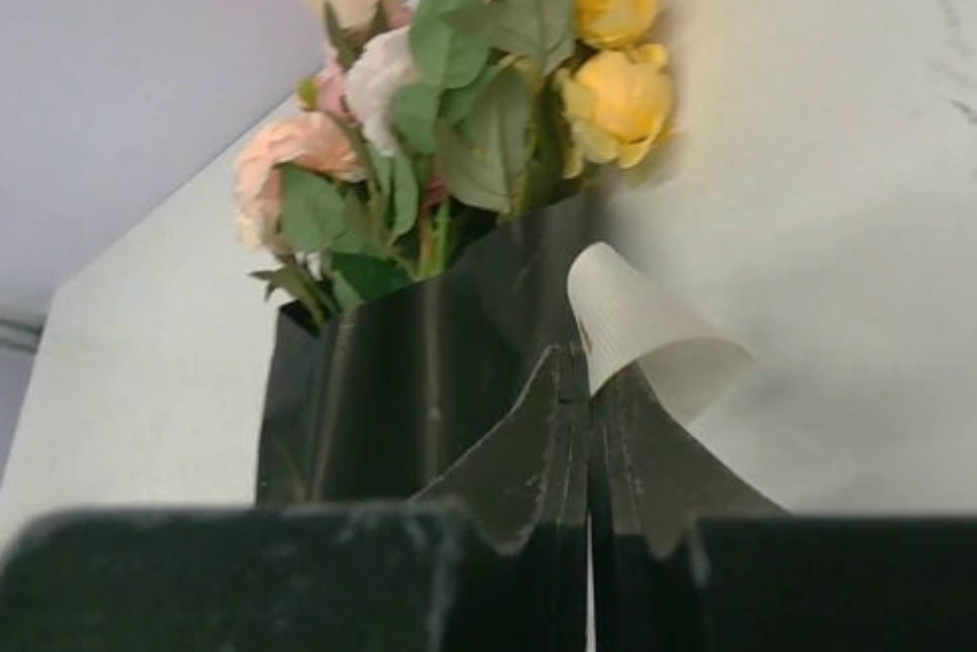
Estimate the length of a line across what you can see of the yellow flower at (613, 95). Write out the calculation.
Real size: about 5.1 cm
Endpoints: (607, 51), (624, 168)
Size in the image = sqrt((624 - 607)^2 + (168 - 51)^2) = 118 px
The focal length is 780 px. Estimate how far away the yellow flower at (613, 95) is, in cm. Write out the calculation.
Depth = focal length * real size / size in the image = 780 * 5.1 / 118 = 33.7 cm
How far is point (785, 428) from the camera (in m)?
0.27
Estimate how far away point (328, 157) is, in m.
0.42
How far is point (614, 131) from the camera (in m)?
0.34
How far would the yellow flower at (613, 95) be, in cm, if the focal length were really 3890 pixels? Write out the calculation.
Depth = focal length * real size / size in the image = 3890 * 5.1 / 118 = 168.1 cm
